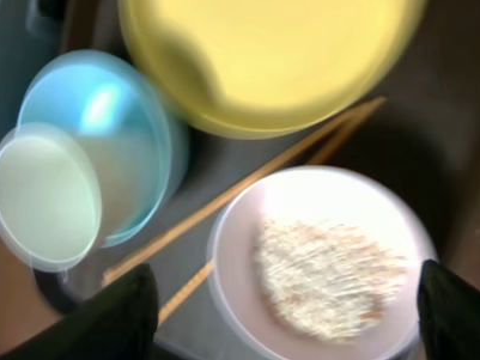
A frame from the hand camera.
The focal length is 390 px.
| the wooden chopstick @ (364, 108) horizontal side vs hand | Right |
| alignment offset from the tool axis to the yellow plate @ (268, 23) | 0.8 cm to the left and 4.4 cm up |
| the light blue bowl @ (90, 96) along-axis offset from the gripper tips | 19.7 cm |
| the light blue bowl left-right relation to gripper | Left |
